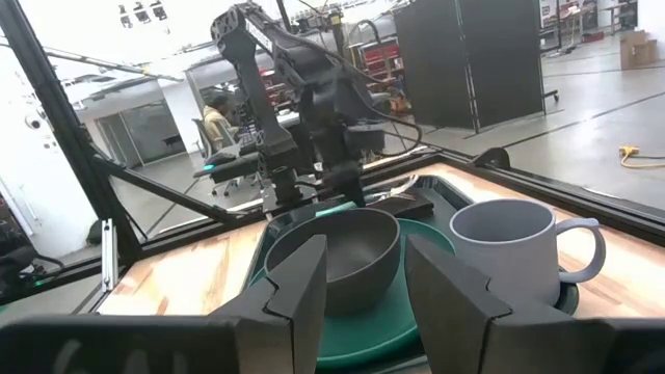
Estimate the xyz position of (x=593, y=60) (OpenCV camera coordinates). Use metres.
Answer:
(3.651, -1.806, 4.671)

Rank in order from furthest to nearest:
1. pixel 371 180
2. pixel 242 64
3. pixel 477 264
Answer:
pixel 371 180 > pixel 242 64 > pixel 477 264

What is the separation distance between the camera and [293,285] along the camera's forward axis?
0.070 metres

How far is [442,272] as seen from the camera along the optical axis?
7.7 centimetres

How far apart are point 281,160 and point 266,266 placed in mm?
345

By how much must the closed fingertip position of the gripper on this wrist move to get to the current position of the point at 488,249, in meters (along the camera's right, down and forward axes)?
(0.117, 0.031, 0.166)

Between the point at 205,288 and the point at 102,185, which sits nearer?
the point at 205,288

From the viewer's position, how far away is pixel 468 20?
12.098ft

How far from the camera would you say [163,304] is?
20.36 inches

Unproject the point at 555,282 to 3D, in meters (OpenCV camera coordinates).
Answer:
(0.199, 0.083, 0.300)

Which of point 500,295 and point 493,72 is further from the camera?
point 493,72

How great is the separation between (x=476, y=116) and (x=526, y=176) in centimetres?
379.4

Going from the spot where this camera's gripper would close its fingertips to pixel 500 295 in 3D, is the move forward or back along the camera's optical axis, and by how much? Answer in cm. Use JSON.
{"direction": "back", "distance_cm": 4.3}

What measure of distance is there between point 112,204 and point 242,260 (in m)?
0.335

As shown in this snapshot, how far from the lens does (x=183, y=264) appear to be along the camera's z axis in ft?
2.108

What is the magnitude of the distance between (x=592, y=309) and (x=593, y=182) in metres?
2.802

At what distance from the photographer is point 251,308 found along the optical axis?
2.39 inches

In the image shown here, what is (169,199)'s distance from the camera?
0.718 metres

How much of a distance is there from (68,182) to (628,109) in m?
6.159

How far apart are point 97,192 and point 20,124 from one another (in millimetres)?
3764

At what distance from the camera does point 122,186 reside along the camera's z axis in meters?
0.744

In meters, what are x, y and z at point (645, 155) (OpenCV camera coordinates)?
(2.496, -0.272, 2.663)

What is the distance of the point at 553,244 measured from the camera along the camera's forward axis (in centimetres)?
28.6

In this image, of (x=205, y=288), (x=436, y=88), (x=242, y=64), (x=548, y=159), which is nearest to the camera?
(x=205, y=288)

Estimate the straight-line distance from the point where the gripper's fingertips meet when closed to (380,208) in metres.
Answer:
0.501

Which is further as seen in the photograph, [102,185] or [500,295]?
[102,185]

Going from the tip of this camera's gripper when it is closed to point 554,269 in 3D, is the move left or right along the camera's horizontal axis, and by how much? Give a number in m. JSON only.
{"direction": "right", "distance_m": 0.185}
